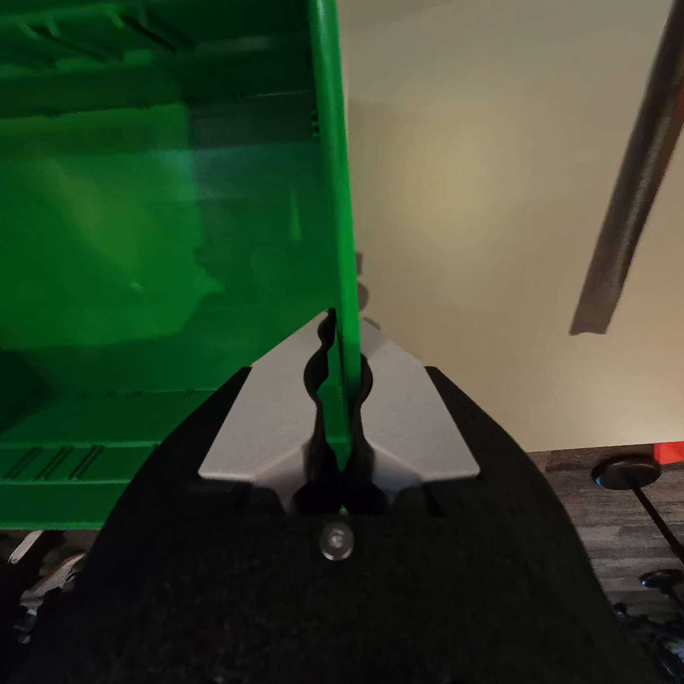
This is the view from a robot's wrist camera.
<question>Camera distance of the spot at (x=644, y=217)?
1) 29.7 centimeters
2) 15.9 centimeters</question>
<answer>2) 15.9 centimeters</answer>
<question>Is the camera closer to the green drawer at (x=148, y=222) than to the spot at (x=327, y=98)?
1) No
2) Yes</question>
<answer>1) No</answer>
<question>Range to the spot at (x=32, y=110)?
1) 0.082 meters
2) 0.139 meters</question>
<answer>2) 0.139 meters</answer>
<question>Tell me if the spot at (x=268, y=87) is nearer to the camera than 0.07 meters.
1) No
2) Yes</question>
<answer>1) No</answer>
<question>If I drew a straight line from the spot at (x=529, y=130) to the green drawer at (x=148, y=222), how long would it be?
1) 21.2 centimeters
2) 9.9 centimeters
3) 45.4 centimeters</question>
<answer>1) 21.2 centimeters</answer>
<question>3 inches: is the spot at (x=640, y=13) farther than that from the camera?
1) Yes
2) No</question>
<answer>1) Yes</answer>
